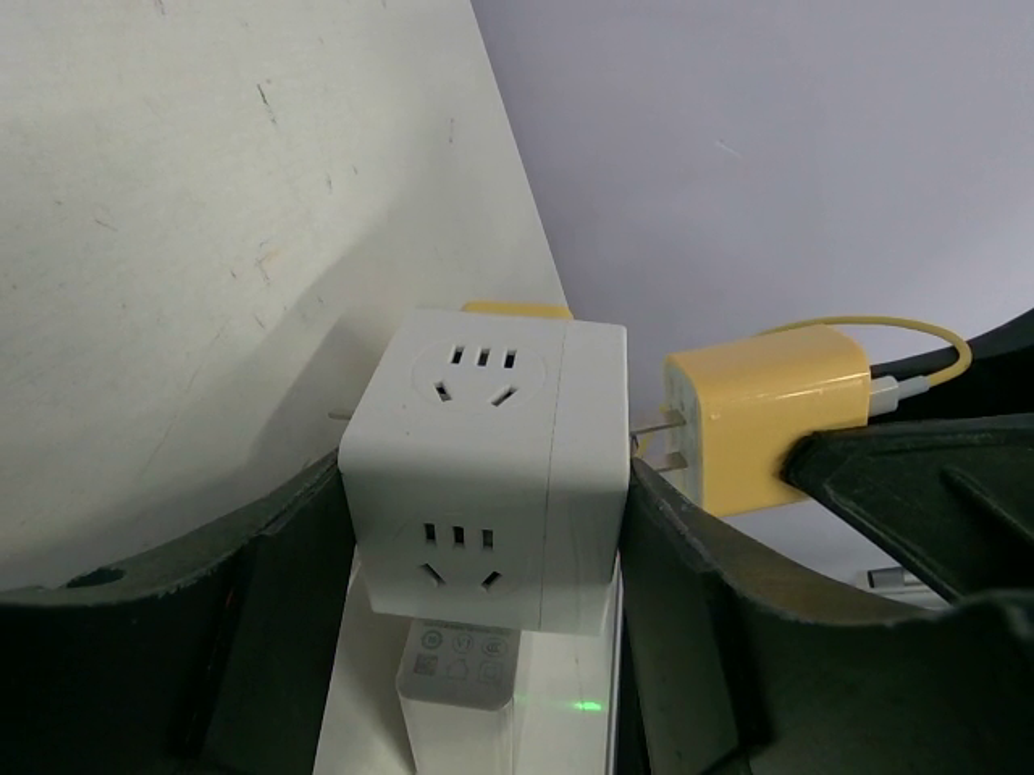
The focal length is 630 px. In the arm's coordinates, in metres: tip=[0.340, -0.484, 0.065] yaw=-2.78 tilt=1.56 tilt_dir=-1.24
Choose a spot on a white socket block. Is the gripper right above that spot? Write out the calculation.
White socket block: pixel (482, 459)
Going straight down, the gripper lands at: (489, 466)
Error right in the picture ≈ -0.020 m
Error up in the picture ≈ -0.011 m
Picture right, in the arm's axes = (cos(yaw), sin(yaw)) = (cos(-2.78), sin(-2.78)) = (-0.935, -0.354)
Picture up, in the arm's axes = (-sin(yaw), cos(yaw)) = (0.354, -0.935)
Move = error right * picture right + error up * picture up = -0.020 * (-0.935, -0.354) + (-0.011) * (0.354, -0.935) = (0.015, 0.017) m
Goal = tip + move = (0.340, -0.484) + (0.015, 0.017) = (0.355, -0.467) m
Distance to move = sqrt(0.015^2 + 0.017^2) = 0.023 m
Lined up (within 0.02 m)? 0.023 >= 0.02, so no
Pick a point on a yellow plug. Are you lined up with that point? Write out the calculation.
Yellow plug: pixel (745, 396)
Going straight down, the gripper lands at: (489, 466)
Error right in the picture ≈ 0.011 m
Error up in the picture ≈ 0.012 m
Picture right, in the arm's axes = (cos(yaw), sin(yaw)) = (cos(-2.78), sin(-2.78)) = (-0.935, -0.354)
Picture up, in the arm's axes = (-sin(yaw), cos(yaw)) = (0.354, -0.935)
Move = error right * picture right + error up * picture up = 0.011 * (-0.935, -0.354) + 0.012 * (0.354, -0.935) = (-0.006, -0.015) m
Goal = tip + move = (0.340, -0.484) + (-0.006, -0.015) = (0.334, -0.499) m
Distance to move = sqrt((-0.006)^2 + (-0.015)^2) = 0.016 m
Lined up (within 0.02 m)? 0.016 < 0.02, so yes
